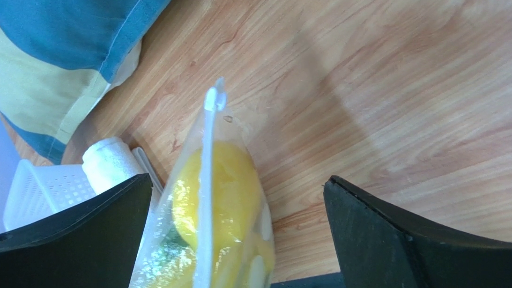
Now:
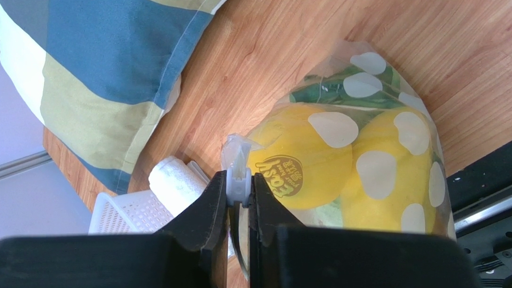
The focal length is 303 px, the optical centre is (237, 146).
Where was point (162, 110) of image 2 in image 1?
[108, 84]
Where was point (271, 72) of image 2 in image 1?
[248, 73]
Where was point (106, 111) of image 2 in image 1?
[31, 70]
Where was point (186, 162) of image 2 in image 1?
[132, 147]
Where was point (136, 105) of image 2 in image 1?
[74, 71]
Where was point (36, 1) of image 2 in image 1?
out of view
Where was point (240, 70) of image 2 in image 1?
[212, 60]
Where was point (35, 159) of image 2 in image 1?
out of view
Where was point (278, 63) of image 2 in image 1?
[259, 65]
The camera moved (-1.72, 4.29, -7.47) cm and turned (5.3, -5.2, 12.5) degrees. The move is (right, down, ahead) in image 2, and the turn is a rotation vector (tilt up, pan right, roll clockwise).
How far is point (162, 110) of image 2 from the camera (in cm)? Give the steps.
Match in image 1: (108, 84)
Lens distortion: small
Corrected for the turn = (108, 84) rotated by (-5.3, 5.2, -12.5) degrees = (134, 139)
Disparity in y = 139 - 110 = 29 px
Pixels from centre = 139 - 146 = -7 px
Depth = (focal length · move down - pixels from centre · move ahead) / disparity = (303 · 4.29 - (-7) · (-7.47)) / 29 = (1299.87 - 52.29) / 29 = 1247.58 / 29 = 43.0 cm
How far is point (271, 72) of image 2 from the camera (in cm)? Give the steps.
Match in image 1: (248, 73)
Lens distortion: small
Corrected for the turn = (248, 73) rotated by (-5.3, 5.2, -12.5) degrees = (262, 98)
Disparity in y = 98 - 72 = 26 px
Pixels from centre = 98 - 146 = -48 px
Depth = (focal length · move down - pixels from centre · move ahead) / disparity = (303 · 4.29 - (-48) · (-7.47)) / 26 = (1299.87 - 358.56) / 26 = 941.31 / 26 = 36.2 cm
